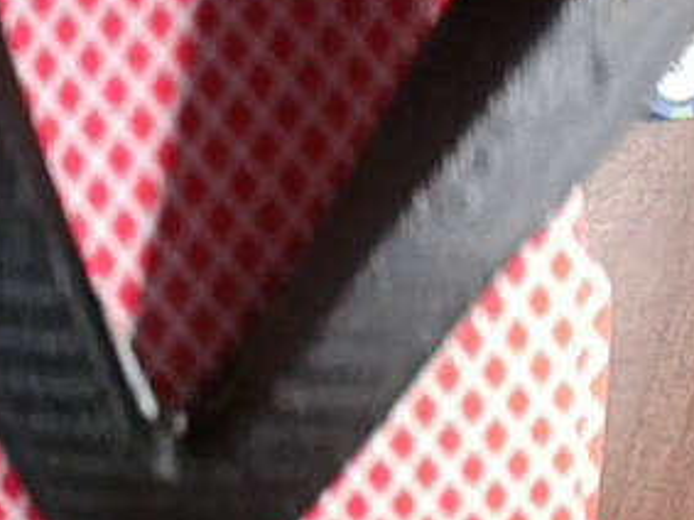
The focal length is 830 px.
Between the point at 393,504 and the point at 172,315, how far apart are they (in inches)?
0.93

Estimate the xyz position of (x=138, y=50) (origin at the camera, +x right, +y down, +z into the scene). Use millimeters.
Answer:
(-16, -16, 59)

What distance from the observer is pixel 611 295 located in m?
0.28

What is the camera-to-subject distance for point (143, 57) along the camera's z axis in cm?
5.9

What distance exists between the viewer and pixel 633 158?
27.5 cm

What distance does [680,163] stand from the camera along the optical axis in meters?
0.28

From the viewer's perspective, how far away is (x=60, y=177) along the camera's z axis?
0.197 feet

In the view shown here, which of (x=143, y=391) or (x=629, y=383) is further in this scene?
(x=629, y=383)

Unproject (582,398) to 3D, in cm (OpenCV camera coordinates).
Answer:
(1.9, 1.1, 6.6)

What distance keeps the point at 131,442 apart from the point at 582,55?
1.52 inches

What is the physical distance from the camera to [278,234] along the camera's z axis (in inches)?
2.44

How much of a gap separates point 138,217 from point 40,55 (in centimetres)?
1.5

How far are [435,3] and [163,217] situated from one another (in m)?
0.03

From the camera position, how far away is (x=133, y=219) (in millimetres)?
61

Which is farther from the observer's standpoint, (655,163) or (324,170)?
(655,163)

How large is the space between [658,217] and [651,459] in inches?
3.55

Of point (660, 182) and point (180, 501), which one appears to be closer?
point (180, 501)

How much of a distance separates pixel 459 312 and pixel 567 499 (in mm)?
24

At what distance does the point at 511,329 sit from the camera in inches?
2.54

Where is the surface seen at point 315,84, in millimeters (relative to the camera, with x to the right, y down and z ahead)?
(-2, -13, 61)

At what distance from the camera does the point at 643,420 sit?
0.953ft
